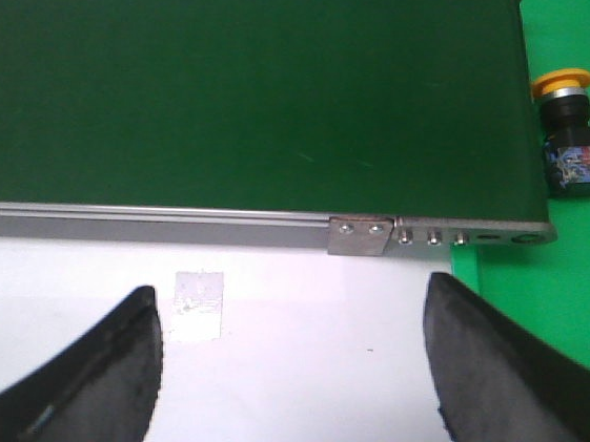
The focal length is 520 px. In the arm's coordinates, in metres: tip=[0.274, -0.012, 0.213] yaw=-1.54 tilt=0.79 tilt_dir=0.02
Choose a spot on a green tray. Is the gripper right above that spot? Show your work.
Green tray: pixel (561, 289)
Spot straight below the gripper: (295, 379)
Gap right in the image ≈ 0.161 m
Gap up in the image ≈ 0.049 m
Image right, in the arm's axes = (cos(yaw), sin(yaw)) = (cos(-1.54), sin(-1.54)) = (0.031, -1.000)
Image up, in the arm's axes = (-sin(yaw), cos(yaw)) = (1.000, 0.031)
Move = gap right * image right + gap up * image up = 0.161 * (0.031, -1.000) + 0.049 * (1.000, 0.031) = (0.054, -0.159) m
Target = tip + move = (0.274, -0.012) + (0.054, -0.159) = (0.328, -0.171) m
Length of the move = sqrt(0.054^2 + (-0.159)^2) = 0.168 m
Lined up (within 0.02 m)? 0.168 >= 0.02, so no
